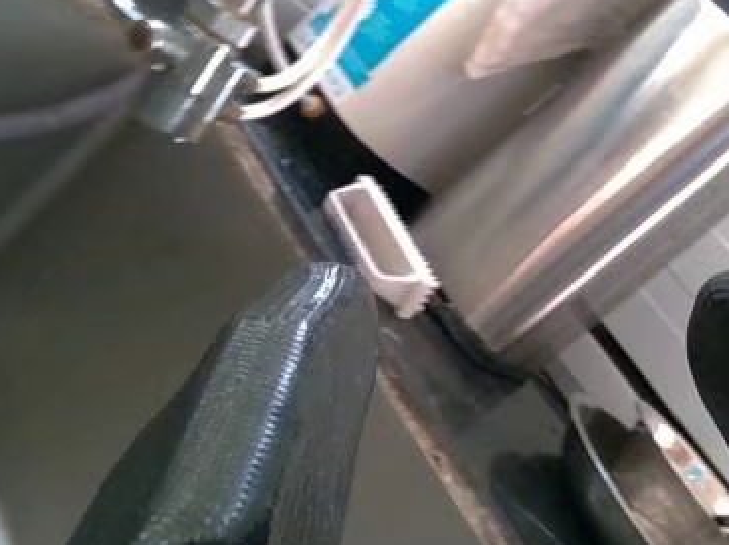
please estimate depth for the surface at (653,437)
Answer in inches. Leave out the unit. 17.1
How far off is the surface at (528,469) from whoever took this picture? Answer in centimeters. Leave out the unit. 39.5
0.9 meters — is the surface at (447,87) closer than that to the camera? yep
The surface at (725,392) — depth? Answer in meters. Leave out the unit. 0.093
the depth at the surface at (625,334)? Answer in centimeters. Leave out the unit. 69.8
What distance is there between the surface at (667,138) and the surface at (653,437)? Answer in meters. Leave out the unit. 0.166
